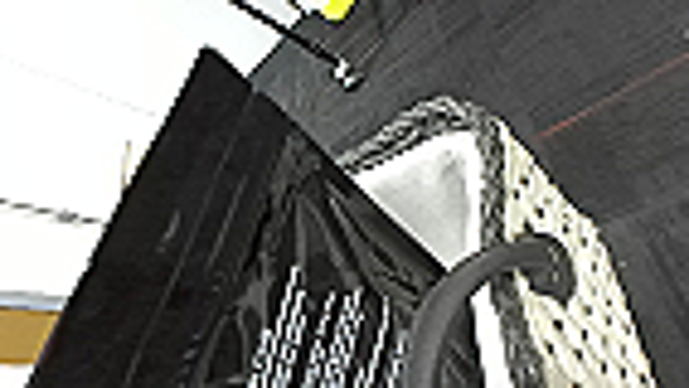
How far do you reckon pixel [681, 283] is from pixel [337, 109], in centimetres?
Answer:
106.2 cm.
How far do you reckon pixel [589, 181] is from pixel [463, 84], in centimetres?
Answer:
40.9 cm.
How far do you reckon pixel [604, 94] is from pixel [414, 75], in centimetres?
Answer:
52.2 cm.
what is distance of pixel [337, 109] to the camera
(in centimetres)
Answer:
144.0 cm.
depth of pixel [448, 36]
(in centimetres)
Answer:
113.7 cm.
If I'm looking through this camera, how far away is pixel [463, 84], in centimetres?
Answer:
105.4 cm.
